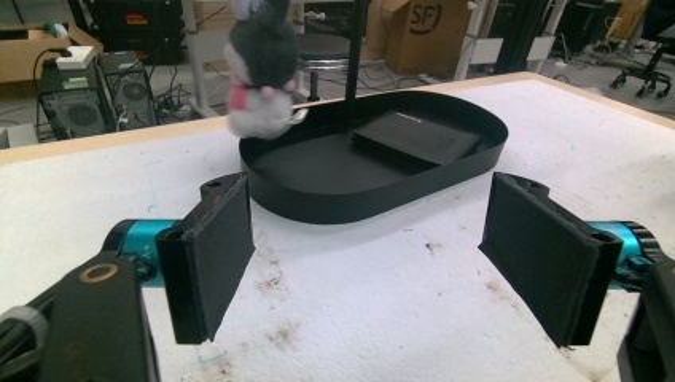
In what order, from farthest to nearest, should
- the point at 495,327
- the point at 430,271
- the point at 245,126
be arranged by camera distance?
the point at 245,126 → the point at 430,271 → the point at 495,327

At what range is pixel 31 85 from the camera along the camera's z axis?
1781 mm

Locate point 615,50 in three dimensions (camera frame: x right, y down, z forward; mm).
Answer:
(2787, -1417, 3443)

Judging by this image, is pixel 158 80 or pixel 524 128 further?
pixel 158 80

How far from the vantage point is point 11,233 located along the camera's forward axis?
245 millimetres

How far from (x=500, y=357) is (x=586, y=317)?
0.481 ft

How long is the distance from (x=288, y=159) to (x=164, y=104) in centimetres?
170.5

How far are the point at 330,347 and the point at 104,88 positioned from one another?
1.497m

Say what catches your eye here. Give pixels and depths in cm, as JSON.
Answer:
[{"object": "tray", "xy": [358, 204], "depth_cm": 26.9}, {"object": "plush toy", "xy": [261, 67], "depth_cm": 27.5}]

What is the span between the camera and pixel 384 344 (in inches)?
7.73

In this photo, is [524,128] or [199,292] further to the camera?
[524,128]

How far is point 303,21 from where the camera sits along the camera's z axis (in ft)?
6.165

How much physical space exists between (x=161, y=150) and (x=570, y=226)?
0.358 meters

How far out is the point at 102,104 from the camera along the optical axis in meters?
1.243

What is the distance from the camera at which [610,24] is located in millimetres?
3536

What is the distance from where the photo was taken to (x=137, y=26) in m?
2.175

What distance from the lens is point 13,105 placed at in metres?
1.754

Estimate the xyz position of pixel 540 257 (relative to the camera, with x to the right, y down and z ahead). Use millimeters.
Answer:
(48, 16, 81)
